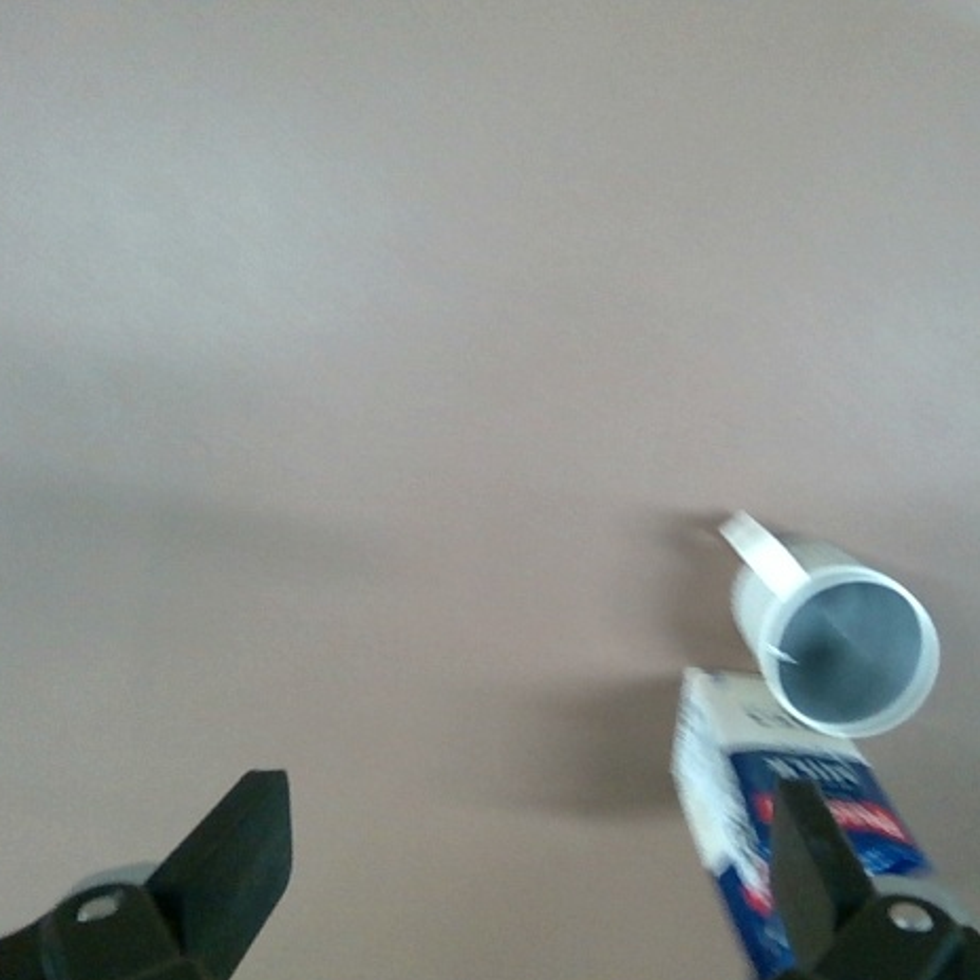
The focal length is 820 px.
> I'm curious how wide the cup is.
That'd be about 12.2 centimetres.
> What is the depth value of the cup?
The depth is 48.3 centimetres.
